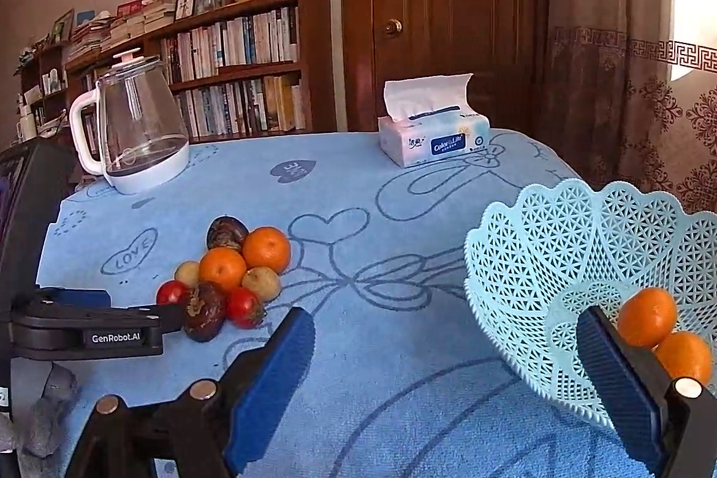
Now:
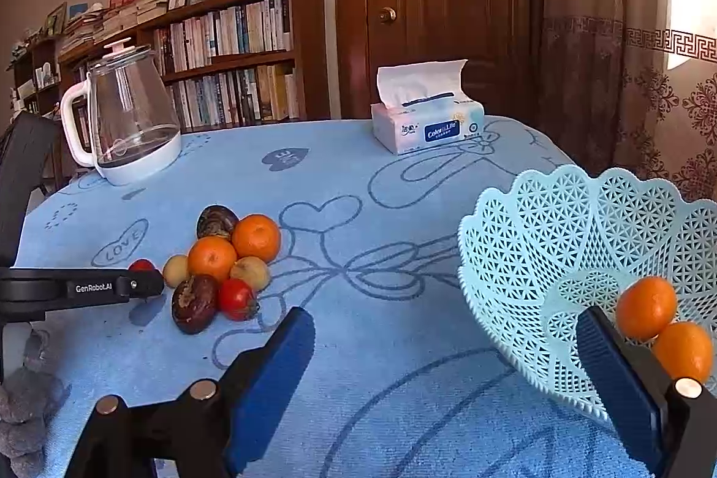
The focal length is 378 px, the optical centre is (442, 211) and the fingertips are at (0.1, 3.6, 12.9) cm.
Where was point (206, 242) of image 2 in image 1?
[216, 253]
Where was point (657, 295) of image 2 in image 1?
[657, 305]
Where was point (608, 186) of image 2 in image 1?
[610, 199]
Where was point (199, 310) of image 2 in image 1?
[208, 318]
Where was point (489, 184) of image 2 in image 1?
[494, 197]
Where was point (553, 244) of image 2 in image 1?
[557, 256]
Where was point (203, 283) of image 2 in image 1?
[211, 290]
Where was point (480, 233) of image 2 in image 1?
[486, 246]
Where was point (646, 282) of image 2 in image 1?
[647, 292]
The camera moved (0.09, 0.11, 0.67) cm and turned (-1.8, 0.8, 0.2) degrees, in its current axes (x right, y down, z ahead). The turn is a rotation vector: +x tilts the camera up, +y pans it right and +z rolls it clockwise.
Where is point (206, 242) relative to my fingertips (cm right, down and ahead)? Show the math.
Same point in image 1: (216, 253)
Lens distortion: too large to triangulate
Depth by eye ~ 23.5 cm
Right of the camera ~ -17.1 cm
Down from the camera ~ 2.2 cm
From the fingertips = (right, down, depth) - fingertips = (-17.1, 2.2, 23.5) - (0.1, 3.6, 12.9) = (-17.2, -1.4, 10.6) cm
Between the fingers? no
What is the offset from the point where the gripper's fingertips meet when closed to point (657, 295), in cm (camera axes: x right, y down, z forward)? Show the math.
Same point in image 1: (657, 305)
Lens distortion: too large to triangulate
Depth by eye ~ 18.1 cm
Right of the camera ~ 11.9 cm
Down from the camera ~ 4.6 cm
From the fingertips = (right, down, depth) - fingertips = (11.9, 4.6, 18.1) - (0.1, 3.6, 12.9) = (11.8, 1.0, 5.2) cm
Between the fingers? no
